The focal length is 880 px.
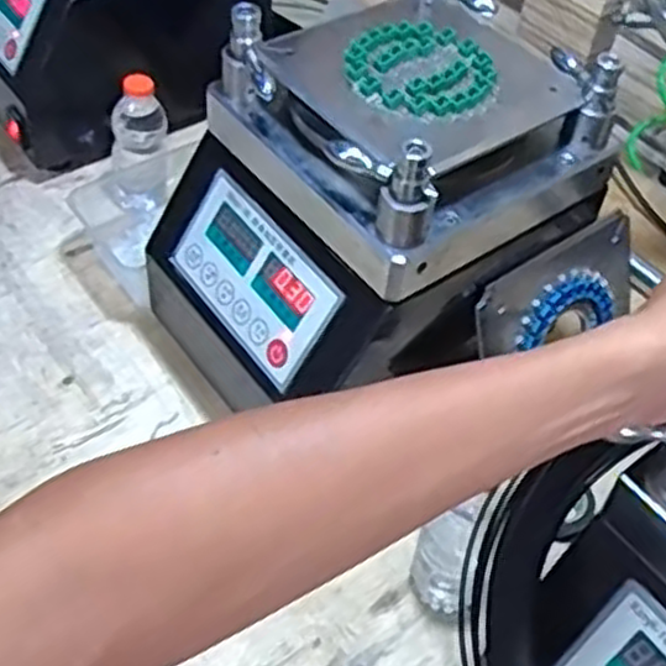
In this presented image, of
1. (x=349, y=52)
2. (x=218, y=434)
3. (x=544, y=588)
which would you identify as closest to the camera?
(x=218, y=434)

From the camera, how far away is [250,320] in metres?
0.639

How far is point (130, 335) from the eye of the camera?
2.566ft

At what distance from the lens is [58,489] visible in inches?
12.50

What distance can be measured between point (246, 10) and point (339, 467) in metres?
0.363

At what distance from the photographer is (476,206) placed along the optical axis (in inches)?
22.36

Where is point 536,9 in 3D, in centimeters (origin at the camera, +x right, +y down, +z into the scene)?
(27.3, -43.4, 113.9)

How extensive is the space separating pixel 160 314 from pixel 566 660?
1.522 ft

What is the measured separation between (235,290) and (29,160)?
38.1cm

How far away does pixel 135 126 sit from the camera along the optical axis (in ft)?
2.723

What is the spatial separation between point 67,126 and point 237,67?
0.452m

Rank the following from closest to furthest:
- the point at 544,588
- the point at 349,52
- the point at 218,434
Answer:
the point at 218,434 → the point at 544,588 → the point at 349,52

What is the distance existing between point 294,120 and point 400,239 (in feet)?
0.405

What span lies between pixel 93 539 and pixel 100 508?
1.1cm

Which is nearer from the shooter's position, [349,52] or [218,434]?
[218,434]

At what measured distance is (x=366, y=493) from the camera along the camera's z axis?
1.113ft

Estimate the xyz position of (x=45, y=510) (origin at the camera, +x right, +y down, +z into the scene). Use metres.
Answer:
(-0.098, 0.060, 0.306)

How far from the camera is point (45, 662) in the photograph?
28.8 cm

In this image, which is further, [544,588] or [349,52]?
[349,52]

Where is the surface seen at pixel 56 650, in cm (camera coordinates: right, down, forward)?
(-8.8, 10.0, 29.0)

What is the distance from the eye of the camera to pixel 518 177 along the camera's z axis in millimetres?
591

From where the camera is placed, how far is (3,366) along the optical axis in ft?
2.473
